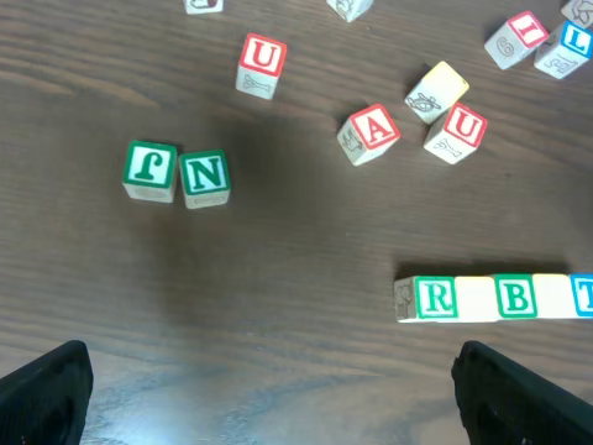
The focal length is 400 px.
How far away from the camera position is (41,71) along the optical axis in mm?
279

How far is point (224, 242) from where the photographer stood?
0.278 metres

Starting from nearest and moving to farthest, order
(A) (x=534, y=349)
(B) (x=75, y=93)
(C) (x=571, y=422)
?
1. (C) (x=571, y=422)
2. (B) (x=75, y=93)
3. (A) (x=534, y=349)

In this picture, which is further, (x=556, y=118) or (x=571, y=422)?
(x=556, y=118)

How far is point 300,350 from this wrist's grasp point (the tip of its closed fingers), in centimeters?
18.5

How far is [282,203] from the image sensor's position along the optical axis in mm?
294

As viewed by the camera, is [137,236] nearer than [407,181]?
Yes

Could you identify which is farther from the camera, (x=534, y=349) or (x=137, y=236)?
(x=534, y=349)

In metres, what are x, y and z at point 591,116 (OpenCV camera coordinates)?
(0.267, -0.096, 0.381)

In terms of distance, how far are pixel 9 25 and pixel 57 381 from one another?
1.037ft

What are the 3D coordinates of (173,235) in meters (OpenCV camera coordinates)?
(-0.085, 0.009, 0.271)

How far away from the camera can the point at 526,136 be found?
1.176ft

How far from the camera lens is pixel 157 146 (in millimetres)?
252

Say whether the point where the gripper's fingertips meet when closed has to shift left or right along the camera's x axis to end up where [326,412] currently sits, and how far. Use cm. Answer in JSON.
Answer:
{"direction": "right", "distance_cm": 2.7}

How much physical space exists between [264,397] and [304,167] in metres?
0.164

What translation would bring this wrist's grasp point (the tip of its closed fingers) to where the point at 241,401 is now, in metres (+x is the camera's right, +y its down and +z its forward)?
(-0.028, 0.081, 0.160)

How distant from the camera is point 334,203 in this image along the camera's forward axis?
30.3 cm

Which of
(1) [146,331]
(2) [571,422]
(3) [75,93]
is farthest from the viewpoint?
(3) [75,93]

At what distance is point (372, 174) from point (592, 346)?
215 mm

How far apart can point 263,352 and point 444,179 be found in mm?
195

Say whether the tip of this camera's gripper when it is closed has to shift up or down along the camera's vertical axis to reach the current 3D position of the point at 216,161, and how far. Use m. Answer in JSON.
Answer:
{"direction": "up", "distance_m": 0.074}

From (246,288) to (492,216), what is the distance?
205 mm

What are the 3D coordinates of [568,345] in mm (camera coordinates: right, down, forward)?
(207, 94, 317)

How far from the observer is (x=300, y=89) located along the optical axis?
321 mm

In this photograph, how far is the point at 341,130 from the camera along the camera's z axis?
12.08 inches

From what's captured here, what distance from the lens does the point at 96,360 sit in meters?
0.242

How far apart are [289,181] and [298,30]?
0.134 metres
